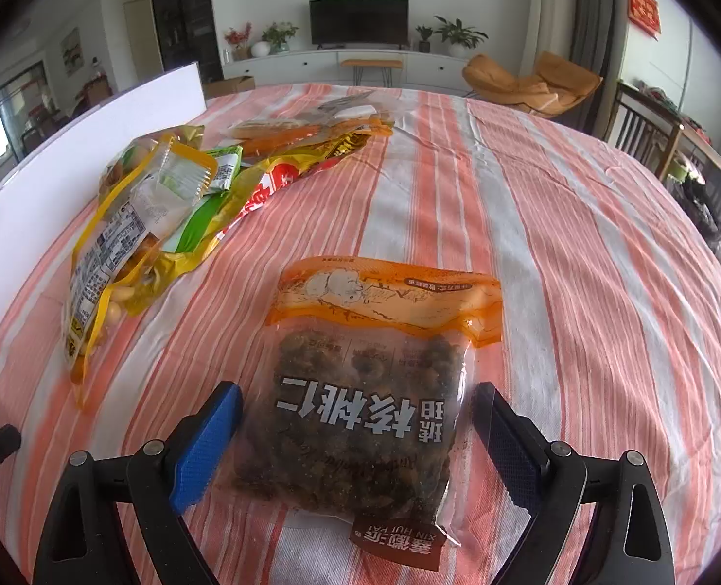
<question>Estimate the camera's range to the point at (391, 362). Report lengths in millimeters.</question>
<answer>97 millimeters</answer>
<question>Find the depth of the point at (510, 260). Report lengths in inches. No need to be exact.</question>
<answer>6 inches</answer>
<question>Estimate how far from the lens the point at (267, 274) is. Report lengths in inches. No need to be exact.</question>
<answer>6 inches</answer>
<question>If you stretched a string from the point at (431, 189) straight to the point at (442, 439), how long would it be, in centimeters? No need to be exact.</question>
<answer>17 centimeters</answer>
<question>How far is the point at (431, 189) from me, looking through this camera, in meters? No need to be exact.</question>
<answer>0.20 meters</answer>
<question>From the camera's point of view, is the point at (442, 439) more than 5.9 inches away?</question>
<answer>no</answer>
